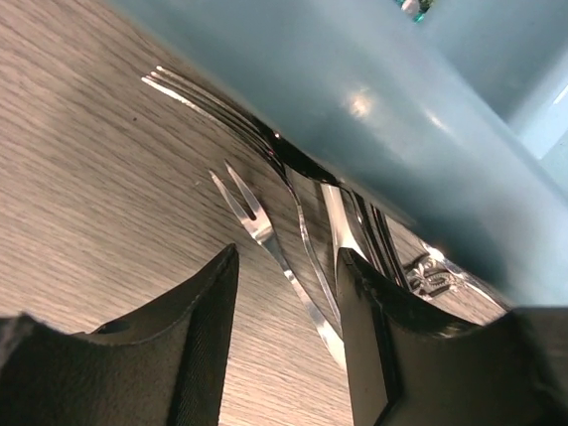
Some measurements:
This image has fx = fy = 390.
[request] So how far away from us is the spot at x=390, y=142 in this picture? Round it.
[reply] Its depth is about 8 centimetres.
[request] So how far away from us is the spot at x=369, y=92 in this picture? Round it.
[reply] Its depth is about 8 centimetres.
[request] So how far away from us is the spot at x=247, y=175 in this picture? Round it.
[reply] Its depth is about 14 centimetres.
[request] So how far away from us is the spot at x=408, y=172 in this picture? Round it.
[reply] Its depth is about 8 centimetres.
